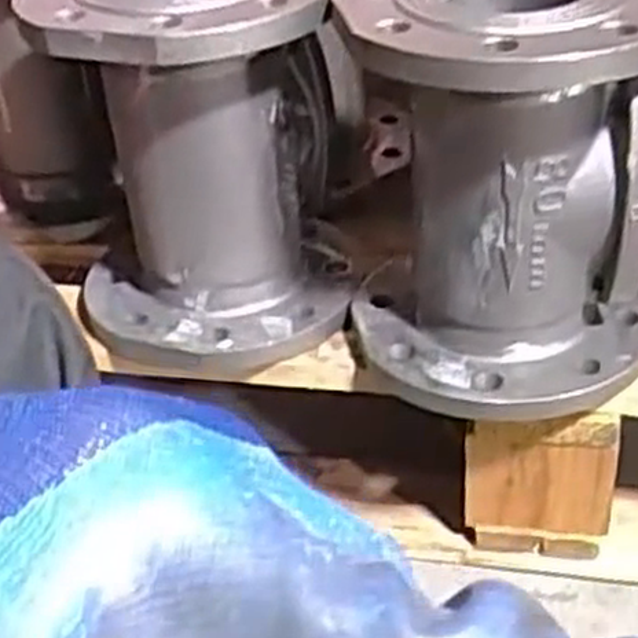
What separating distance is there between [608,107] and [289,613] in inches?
20.25

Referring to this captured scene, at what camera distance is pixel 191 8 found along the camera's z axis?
0.623m

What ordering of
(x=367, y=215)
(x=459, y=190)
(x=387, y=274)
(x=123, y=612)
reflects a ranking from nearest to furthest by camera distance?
(x=123, y=612) < (x=459, y=190) < (x=387, y=274) < (x=367, y=215)

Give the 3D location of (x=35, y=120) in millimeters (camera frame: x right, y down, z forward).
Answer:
(-215, -149, 857)

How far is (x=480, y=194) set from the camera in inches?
24.72

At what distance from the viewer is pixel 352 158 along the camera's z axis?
892mm

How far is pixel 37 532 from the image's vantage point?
141mm

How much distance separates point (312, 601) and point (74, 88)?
2.395ft

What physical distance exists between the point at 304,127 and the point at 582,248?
0.652 feet

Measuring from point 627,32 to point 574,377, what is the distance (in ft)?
0.694

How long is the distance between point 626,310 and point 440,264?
0.127 meters

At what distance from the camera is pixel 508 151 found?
61.4 cm

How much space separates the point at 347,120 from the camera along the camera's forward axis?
88.5cm

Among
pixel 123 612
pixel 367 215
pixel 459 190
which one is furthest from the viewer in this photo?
pixel 367 215

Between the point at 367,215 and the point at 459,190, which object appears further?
the point at 367,215

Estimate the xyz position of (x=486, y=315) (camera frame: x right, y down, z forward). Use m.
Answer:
(0.098, -0.002, 0.653)

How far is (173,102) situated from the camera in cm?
66.5

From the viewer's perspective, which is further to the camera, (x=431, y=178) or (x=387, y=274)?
(x=387, y=274)

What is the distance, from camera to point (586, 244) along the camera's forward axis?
0.656 meters

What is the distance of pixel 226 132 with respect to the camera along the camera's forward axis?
26.65 inches

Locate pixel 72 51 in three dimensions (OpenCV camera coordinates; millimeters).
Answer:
(-135, -145, 621)

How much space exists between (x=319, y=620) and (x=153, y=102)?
56.3 cm

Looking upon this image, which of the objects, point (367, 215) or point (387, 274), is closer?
point (387, 274)
